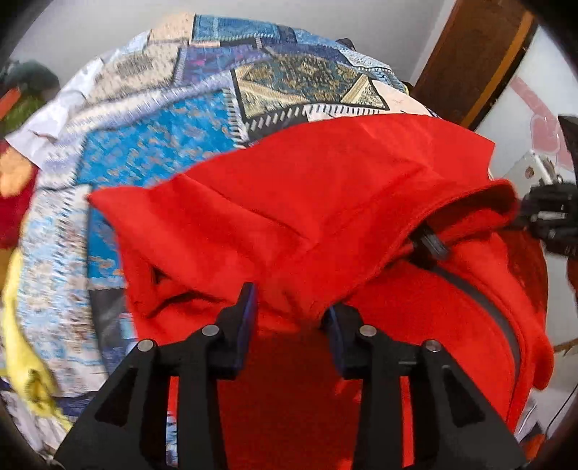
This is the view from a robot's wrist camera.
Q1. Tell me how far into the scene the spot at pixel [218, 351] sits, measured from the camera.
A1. 7.1 cm

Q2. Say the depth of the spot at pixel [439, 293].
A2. 12.3 cm

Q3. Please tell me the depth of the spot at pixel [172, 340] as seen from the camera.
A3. 15.9 cm

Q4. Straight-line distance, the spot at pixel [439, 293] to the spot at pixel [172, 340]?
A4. 21.6 cm

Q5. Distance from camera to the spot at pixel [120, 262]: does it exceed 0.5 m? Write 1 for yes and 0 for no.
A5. 0

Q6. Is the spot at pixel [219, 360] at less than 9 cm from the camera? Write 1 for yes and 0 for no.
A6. 1

